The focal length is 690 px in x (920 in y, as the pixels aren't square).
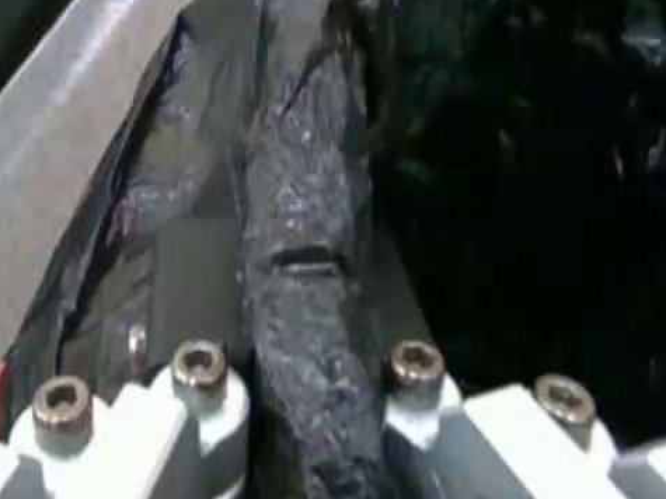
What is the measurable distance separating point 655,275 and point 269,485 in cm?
16.3

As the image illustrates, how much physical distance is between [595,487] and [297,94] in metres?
0.058

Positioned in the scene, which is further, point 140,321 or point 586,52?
point 586,52

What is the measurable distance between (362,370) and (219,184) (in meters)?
0.036

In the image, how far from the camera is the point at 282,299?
0.317 ft

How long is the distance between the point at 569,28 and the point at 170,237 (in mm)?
121

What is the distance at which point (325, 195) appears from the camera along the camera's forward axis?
0.104 meters

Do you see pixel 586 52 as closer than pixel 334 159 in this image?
No

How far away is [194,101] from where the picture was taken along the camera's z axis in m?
0.122

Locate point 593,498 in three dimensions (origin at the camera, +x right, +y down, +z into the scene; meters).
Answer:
(0.026, 0.019, 0.076)

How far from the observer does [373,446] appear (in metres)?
0.090

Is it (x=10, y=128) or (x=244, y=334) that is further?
(x=10, y=128)

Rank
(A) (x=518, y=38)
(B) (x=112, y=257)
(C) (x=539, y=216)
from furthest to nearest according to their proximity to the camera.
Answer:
(C) (x=539, y=216) → (A) (x=518, y=38) → (B) (x=112, y=257)

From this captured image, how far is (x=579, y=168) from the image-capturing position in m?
0.204

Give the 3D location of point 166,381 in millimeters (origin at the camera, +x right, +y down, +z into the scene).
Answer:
(-22, 13, 90)

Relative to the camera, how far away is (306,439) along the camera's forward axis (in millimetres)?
89

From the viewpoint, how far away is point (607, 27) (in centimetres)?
18.4

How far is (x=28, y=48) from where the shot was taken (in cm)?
45.2

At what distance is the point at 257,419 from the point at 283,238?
2.0cm

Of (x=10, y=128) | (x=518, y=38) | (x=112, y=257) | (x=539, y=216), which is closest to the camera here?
(x=112, y=257)

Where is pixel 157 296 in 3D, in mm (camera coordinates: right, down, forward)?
(-26, 5, 99)

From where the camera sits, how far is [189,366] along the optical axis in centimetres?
9.1

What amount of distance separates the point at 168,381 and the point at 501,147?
133 mm
